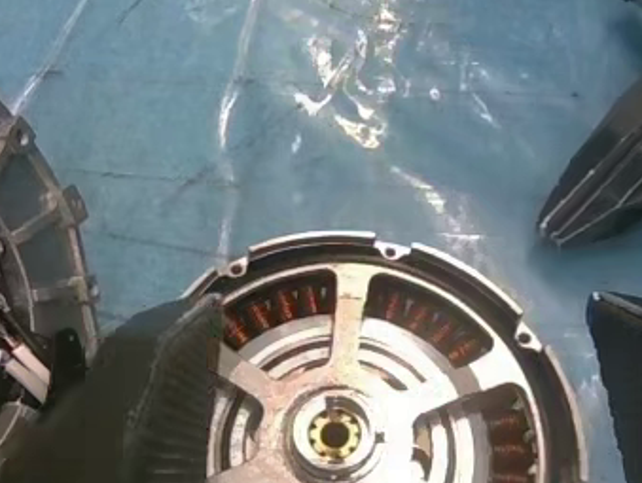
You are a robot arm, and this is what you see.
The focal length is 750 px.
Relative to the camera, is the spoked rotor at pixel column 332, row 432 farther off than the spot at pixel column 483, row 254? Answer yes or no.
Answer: no
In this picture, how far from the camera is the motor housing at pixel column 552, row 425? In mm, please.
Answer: Maybe 138 mm.
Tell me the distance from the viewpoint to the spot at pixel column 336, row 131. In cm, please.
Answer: Close to 22.5 cm.
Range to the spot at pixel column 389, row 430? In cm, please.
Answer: About 13.9 cm.
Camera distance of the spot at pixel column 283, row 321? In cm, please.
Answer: That's 15.0 cm.
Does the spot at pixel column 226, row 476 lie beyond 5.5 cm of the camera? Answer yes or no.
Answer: yes
